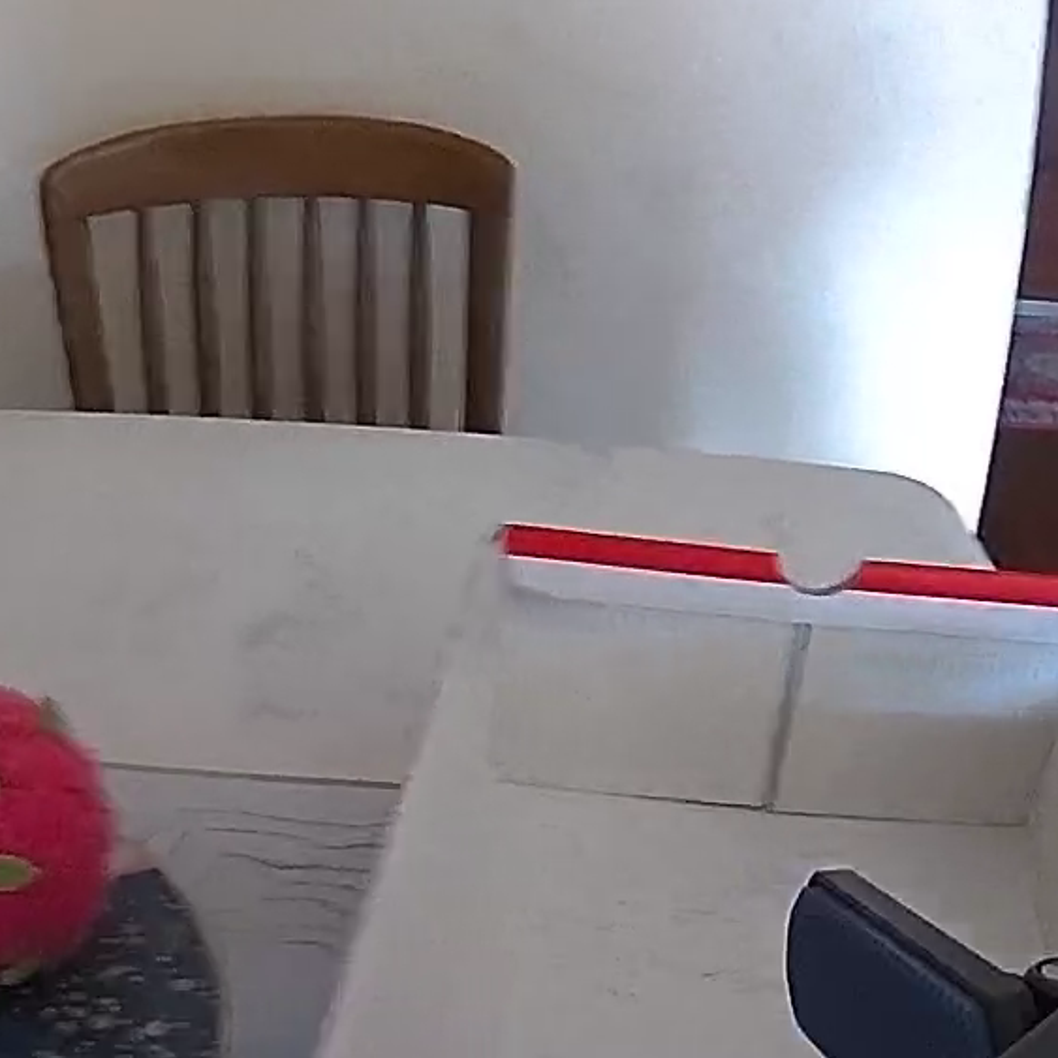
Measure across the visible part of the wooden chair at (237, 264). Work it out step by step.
Physical size: about 43.8 cm
Edge pixels: (45, 253), (510, 280)
Apparent size = sqrt((510 - 45)^2 + (280 - 253)^2) = 466 px
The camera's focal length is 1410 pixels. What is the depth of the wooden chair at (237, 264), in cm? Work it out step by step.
Distance from the camera = focal length * physical size / apparent size = 1410 * 43.8 / 466 = 132.5 cm
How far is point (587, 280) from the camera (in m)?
1.40
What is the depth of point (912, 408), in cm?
141.7
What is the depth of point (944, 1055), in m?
0.09
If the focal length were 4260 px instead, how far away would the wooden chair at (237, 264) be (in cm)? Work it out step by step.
Distance from the camera = focal length * physical size / apparent size = 4260 * 43.8 / 466 = 400.4 cm
